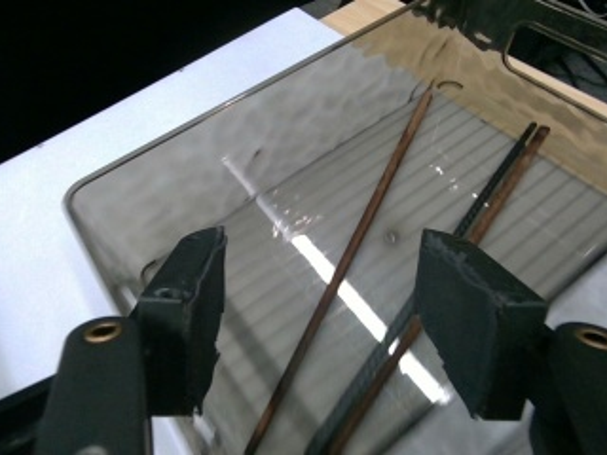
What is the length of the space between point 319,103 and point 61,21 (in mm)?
296

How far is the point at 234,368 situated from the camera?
20.3 cm

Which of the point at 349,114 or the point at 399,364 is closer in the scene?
the point at 399,364

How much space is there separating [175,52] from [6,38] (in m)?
0.17

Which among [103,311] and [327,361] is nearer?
[327,361]

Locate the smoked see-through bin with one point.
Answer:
(164, 179)

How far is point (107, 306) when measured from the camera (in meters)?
0.23

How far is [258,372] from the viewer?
0.661 ft

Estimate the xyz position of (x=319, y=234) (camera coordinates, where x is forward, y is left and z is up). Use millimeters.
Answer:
(241, -9, -4)

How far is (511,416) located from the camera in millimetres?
77

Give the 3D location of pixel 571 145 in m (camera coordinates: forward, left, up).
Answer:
(0.257, -0.162, 0.050)

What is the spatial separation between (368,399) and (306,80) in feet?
0.54

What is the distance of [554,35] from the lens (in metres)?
0.23

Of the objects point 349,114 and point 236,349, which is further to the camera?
point 349,114

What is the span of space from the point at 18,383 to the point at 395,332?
0.20 metres

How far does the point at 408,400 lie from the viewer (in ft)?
0.62

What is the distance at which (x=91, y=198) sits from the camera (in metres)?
0.18

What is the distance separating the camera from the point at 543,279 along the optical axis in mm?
218
